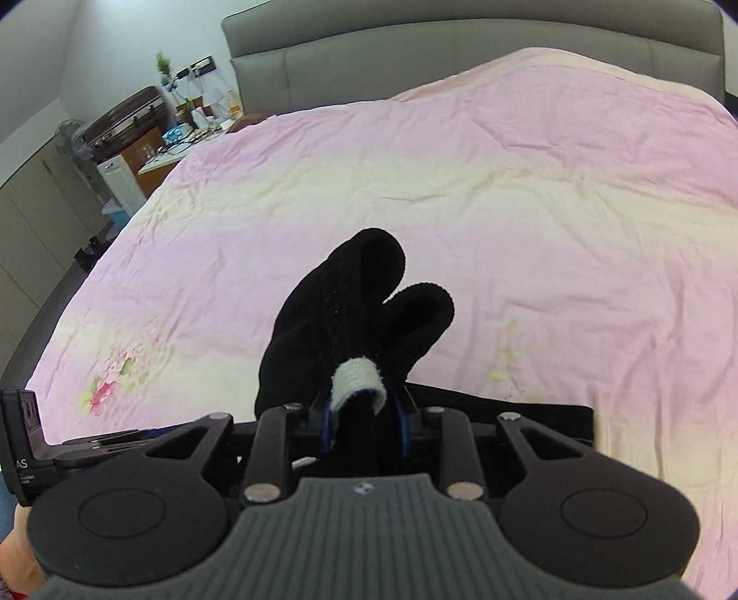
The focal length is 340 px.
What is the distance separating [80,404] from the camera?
0.473 meters

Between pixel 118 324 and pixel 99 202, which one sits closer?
pixel 118 324

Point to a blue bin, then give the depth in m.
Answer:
(112, 212), 1.974 m

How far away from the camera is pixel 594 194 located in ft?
1.627

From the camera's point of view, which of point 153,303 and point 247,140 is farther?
point 247,140

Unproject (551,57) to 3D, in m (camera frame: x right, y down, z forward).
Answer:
(0.500, -0.686, 0.638)

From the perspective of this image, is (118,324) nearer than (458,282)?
No

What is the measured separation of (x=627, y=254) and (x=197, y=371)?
26.77 inches

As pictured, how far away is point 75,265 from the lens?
2244mm

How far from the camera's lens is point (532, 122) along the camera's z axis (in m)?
0.618

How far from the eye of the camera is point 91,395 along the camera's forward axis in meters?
0.482

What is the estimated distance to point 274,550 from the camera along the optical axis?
0.135 feet

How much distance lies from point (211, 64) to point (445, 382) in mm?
1826

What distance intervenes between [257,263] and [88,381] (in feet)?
1.414

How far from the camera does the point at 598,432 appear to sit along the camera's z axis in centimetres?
29.0

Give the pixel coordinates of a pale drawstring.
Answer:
(357, 378)

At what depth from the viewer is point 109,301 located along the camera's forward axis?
0.638 metres

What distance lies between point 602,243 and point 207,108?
1.877m

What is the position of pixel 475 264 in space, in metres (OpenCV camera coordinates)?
(0.152, -0.065, 0.465)

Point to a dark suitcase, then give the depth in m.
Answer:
[126, 117], 1.330 m
